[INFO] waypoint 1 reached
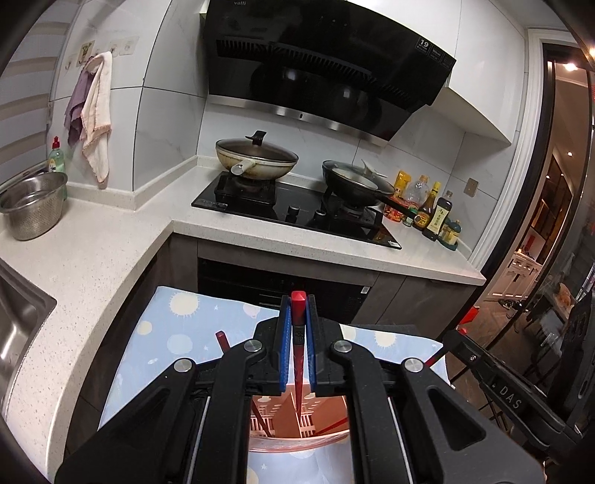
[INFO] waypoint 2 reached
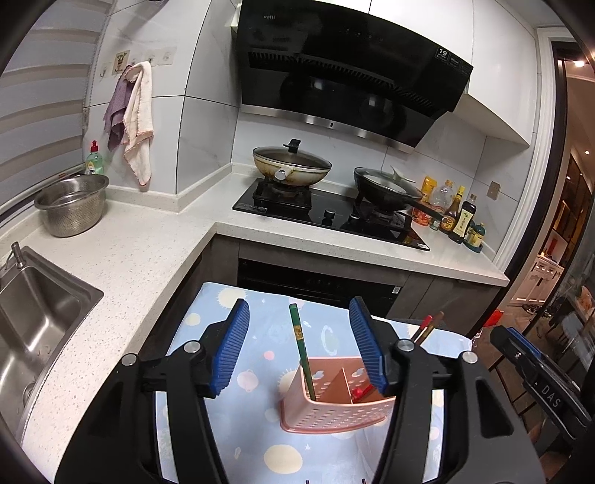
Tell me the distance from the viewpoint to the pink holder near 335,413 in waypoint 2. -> 8.2 inches
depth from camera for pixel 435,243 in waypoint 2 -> 35.4 inches
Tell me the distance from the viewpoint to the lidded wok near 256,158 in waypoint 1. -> 27.5 inches
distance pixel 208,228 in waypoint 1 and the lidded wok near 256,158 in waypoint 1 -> 11.0 inches
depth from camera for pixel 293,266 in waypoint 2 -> 28.8 inches
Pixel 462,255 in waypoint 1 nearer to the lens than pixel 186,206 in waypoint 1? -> No
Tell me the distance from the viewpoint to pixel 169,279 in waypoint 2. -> 15.7 inches
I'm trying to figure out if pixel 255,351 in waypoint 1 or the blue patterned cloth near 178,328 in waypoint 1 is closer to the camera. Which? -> Pixel 255,351 in waypoint 1
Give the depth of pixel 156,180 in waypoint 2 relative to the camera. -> 23.5 inches
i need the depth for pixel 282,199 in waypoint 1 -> 35.4 inches
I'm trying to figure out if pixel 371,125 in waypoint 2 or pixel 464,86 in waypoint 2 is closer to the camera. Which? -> Pixel 464,86 in waypoint 2
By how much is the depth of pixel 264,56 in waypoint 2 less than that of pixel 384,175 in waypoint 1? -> 20.2 inches
